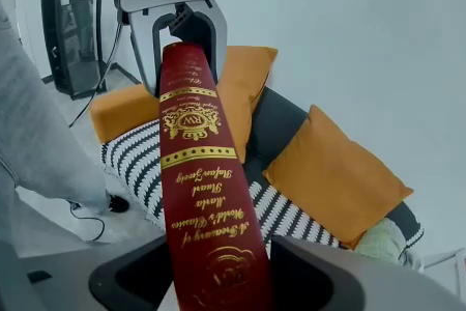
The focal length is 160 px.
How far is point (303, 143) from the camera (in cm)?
55.4
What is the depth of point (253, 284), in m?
0.08
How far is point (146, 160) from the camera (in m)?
0.58
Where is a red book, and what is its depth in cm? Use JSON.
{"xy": [221, 267], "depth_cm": 7.7}
